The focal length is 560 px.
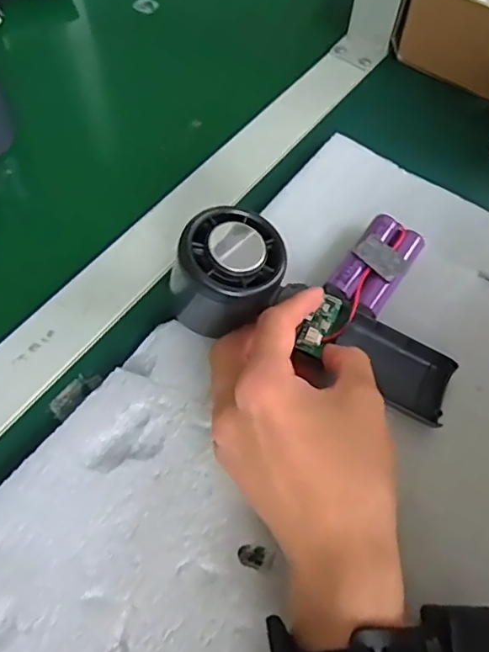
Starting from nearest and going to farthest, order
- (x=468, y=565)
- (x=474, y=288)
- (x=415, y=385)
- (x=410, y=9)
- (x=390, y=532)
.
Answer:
1. (x=390, y=532)
2. (x=468, y=565)
3. (x=415, y=385)
4. (x=474, y=288)
5. (x=410, y=9)

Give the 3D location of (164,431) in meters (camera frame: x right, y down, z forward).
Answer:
(-0.040, 0.053, 0.297)

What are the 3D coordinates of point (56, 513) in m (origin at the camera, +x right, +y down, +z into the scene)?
(-0.086, 0.086, 0.273)

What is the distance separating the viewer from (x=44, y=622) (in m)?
0.254

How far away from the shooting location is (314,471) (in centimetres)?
23.0

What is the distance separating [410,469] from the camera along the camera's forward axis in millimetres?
290

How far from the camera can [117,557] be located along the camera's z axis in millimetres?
268

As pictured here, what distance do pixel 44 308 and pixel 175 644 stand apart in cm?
19.2

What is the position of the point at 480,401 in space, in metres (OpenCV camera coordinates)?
(0.132, 0.041, 0.310)

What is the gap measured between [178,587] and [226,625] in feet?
0.088

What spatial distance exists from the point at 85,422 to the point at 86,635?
0.093 meters

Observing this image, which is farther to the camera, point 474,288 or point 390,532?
point 474,288

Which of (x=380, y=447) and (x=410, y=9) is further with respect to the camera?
(x=410, y=9)

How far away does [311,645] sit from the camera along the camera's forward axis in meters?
0.217

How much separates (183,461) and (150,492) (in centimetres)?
2.1

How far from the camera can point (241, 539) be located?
27.8 cm

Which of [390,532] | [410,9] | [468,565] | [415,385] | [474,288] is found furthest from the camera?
[410,9]

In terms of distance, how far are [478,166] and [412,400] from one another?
0.213 metres

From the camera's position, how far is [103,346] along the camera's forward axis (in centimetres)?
32.9

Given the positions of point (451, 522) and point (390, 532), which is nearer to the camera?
point (390, 532)

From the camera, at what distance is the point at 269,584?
26.9 centimetres

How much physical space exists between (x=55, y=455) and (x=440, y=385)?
203mm

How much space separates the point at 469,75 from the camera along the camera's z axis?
429mm
